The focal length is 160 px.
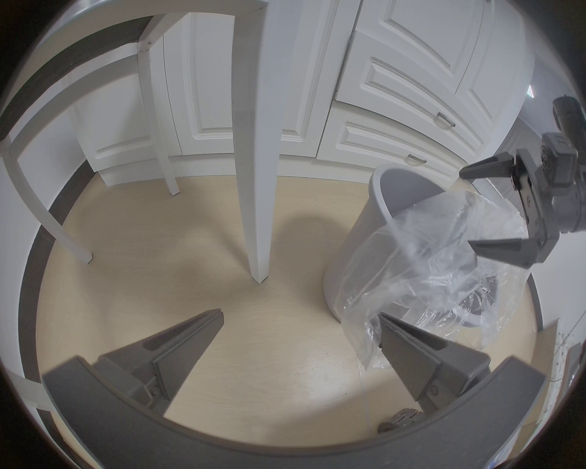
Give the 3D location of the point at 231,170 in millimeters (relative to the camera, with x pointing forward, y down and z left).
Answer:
(466, -207, 197)

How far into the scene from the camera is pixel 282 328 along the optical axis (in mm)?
264

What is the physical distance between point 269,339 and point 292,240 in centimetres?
22.1

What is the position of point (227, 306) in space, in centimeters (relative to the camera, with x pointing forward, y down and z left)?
(27.0, 13.4, 12.2)

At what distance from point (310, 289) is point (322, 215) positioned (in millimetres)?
215

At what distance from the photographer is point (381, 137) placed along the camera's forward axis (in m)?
0.407

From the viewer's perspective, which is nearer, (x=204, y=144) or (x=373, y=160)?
(x=204, y=144)

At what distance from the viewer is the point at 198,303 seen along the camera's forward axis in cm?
26.0

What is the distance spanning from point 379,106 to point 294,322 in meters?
0.556

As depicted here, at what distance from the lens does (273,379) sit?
210 millimetres

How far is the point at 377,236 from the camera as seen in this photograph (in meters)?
0.125

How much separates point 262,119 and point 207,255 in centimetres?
31.5

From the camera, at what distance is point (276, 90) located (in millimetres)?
70

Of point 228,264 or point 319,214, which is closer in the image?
point 228,264

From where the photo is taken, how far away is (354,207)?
490 millimetres

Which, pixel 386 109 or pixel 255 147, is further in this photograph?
pixel 386 109

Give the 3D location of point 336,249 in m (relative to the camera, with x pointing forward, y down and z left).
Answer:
(0.385, 0.035, -0.107)

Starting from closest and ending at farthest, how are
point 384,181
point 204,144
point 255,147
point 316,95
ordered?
point 255,147
point 384,181
point 316,95
point 204,144

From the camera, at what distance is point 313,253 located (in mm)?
368

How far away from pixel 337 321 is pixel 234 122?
1.119 ft

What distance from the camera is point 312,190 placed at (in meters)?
0.500

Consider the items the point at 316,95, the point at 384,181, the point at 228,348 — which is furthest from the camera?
the point at 316,95
